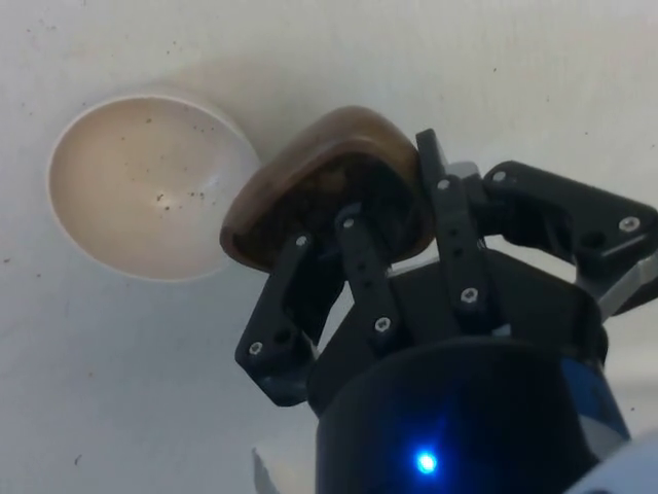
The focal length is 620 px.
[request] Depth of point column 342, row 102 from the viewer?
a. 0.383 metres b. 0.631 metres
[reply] a. 0.383 metres
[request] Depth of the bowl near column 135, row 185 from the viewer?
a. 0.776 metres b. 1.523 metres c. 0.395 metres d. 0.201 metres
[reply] c. 0.395 metres
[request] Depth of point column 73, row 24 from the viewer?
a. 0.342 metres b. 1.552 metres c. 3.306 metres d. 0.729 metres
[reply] a. 0.342 metres
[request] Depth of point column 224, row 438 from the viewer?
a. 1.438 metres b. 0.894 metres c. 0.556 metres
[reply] c. 0.556 metres
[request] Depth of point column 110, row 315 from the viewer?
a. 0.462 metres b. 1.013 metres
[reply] a. 0.462 metres
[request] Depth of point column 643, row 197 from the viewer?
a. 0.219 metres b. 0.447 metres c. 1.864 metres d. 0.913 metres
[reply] b. 0.447 metres
